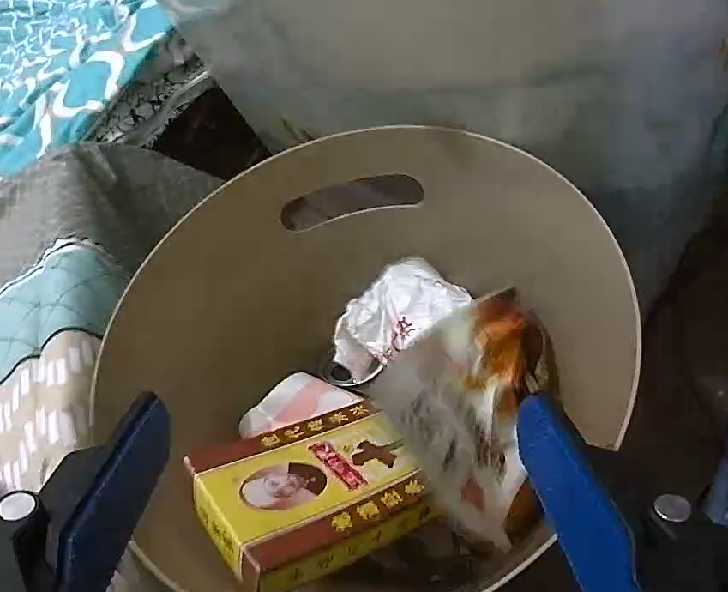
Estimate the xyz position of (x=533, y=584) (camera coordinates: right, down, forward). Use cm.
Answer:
(10.3, 17.5, 27.4)

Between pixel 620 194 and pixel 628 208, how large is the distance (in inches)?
0.50

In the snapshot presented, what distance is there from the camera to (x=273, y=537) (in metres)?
0.15

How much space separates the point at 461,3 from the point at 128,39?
45.5cm

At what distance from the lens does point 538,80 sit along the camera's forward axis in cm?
17.3

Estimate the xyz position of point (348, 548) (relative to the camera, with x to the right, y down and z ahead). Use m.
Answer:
(-0.004, 0.084, 0.162)

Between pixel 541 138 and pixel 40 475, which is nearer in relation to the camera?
pixel 40 475

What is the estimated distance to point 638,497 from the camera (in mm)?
76

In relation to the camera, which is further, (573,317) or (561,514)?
(573,317)

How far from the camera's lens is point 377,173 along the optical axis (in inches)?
9.92

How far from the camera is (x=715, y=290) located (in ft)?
1.08

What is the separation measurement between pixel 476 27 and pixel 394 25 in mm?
38

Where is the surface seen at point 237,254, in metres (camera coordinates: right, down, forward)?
(-0.065, -0.021, 0.266)

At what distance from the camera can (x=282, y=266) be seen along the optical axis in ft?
0.92

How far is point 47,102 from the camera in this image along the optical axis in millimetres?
536

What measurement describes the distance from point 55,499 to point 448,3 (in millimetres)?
182

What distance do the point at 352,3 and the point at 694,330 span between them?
1.005 feet

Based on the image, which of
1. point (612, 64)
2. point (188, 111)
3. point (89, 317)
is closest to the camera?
point (612, 64)

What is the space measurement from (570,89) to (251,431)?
0.21 m

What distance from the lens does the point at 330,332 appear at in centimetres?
30.7

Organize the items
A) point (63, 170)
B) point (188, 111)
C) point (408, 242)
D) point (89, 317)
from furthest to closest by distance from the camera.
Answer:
point (188, 111) → point (63, 170) → point (408, 242) → point (89, 317)

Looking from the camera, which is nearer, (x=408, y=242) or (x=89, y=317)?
(x=89, y=317)

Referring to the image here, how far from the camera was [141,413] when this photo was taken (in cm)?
10.0
